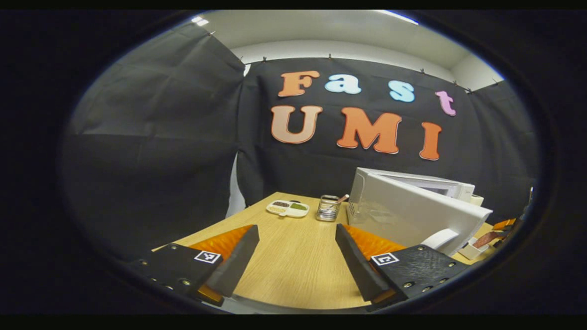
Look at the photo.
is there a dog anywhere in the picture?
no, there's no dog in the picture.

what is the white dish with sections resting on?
it's resting on the wooden table.

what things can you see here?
a table, a divided dish, a metal holder, a white boxy appliance, wall letters, black curtains and gripper jaws

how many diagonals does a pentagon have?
a pentagon has five diagonals.

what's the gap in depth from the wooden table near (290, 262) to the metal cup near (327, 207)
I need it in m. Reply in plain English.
How much farther the metal cup near (327, 207) is than the wooden table near (290, 262) from the camera: 0.285 metres.

